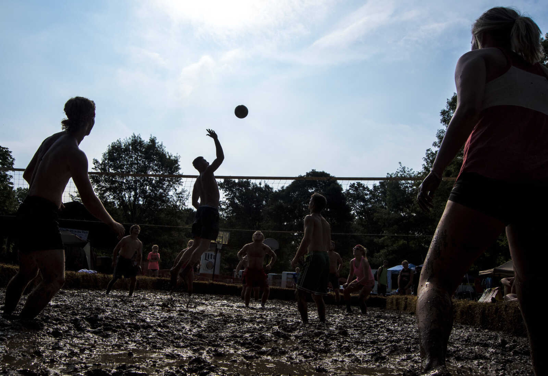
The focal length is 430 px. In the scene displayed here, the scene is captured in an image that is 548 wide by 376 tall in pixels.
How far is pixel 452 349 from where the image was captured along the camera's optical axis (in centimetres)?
393

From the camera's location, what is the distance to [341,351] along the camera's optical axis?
11.2ft

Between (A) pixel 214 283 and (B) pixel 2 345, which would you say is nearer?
(B) pixel 2 345

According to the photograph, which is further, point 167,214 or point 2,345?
point 167,214

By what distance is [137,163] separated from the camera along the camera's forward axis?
1754 inches

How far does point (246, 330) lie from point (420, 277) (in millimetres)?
2717

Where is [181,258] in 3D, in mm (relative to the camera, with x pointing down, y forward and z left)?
(1099, 6777, 1449)

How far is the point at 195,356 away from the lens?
2.74 metres

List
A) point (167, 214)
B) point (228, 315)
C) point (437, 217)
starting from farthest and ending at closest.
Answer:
point (167, 214)
point (437, 217)
point (228, 315)

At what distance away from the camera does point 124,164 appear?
44.2 metres

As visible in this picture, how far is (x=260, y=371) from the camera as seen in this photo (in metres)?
2.48

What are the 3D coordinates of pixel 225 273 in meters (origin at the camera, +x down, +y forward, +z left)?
(11.31, 57.25, 6.37)

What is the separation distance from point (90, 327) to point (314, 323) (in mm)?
2955

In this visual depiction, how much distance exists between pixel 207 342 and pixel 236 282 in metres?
25.8

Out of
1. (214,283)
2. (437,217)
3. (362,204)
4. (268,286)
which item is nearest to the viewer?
(268,286)

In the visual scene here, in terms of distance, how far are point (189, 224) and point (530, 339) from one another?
5150cm

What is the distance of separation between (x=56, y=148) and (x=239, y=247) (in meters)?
49.1

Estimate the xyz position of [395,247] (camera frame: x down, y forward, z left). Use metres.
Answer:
(5.71, 41.62, -11.65)

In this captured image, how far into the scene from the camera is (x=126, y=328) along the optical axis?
11.9 ft

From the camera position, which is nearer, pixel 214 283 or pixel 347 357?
pixel 347 357

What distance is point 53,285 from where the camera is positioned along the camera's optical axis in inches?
132

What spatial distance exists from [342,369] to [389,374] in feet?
0.94

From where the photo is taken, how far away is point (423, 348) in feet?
5.55
